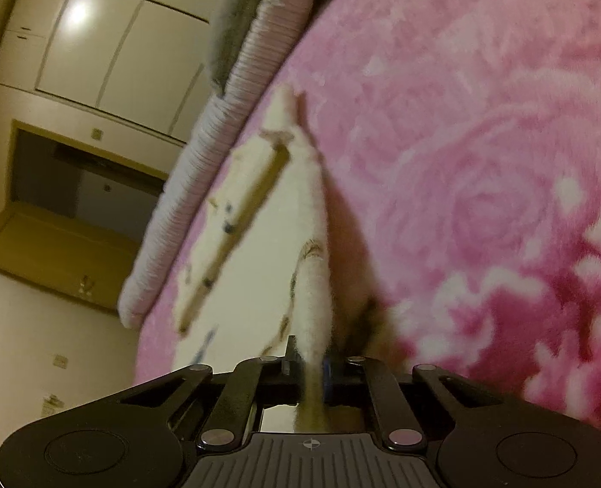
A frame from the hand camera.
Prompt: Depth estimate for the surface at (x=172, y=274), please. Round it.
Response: 104 centimetres

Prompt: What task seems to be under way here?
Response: Handling or folding a garment

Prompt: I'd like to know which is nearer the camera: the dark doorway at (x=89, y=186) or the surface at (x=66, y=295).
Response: the surface at (x=66, y=295)

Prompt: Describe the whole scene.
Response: A cream piece of clothing lies on a pink and white floral cover, with a black gripper at the bottom of the view. A pale rolled edge runs along the far side of the cover. The view is tilted, and pale cupboard doors and an opening with a yellowish-brown frame are in the background.

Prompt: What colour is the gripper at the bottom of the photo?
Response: Black

